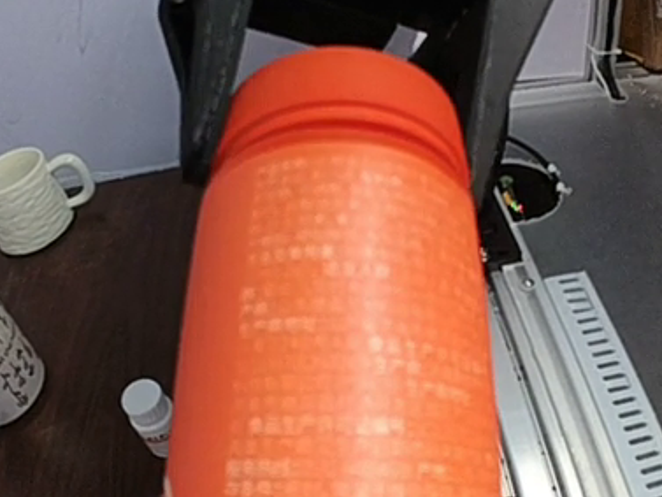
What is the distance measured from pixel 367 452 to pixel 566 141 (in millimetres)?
621

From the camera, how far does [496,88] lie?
0.126 metres

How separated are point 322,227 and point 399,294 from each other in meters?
0.014

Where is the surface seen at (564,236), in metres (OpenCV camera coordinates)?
(0.211, -0.010, 0.508)

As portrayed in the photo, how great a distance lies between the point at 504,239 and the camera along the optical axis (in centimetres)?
50.4

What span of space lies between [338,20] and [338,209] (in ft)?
0.352

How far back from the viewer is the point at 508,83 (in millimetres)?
128

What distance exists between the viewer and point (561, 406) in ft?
1.264

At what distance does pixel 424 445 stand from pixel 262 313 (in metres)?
0.027

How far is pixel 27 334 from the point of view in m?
0.512

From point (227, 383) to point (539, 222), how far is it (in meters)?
0.497

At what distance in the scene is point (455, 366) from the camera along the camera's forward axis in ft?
0.252

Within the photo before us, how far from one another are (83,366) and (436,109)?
459 millimetres

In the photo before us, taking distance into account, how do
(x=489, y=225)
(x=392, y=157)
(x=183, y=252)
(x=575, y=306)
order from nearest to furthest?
(x=392, y=157) → (x=575, y=306) → (x=489, y=225) → (x=183, y=252)

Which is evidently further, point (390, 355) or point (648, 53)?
point (648, 53)

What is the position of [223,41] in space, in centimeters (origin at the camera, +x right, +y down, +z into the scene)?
(-2.1, -4.0, 11.0)

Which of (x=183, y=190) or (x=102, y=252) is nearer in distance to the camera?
(x=102, y=252)

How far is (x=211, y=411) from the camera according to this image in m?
0.073

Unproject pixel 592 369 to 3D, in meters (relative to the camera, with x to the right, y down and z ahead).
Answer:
(0.192, 0.090, 0.401)

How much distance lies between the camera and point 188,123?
110 millimetres

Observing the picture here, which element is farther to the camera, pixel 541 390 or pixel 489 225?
pixel 489 225

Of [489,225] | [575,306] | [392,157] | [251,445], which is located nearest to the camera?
[251,445]

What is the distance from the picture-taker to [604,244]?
0.491m
